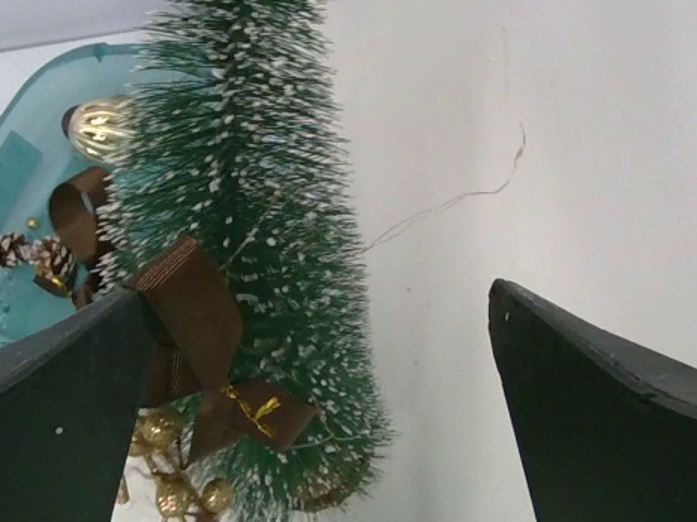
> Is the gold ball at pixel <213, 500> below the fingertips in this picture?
yes
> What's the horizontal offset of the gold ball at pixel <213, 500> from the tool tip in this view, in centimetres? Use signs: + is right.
-4.1
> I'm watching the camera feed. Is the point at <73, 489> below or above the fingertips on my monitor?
below
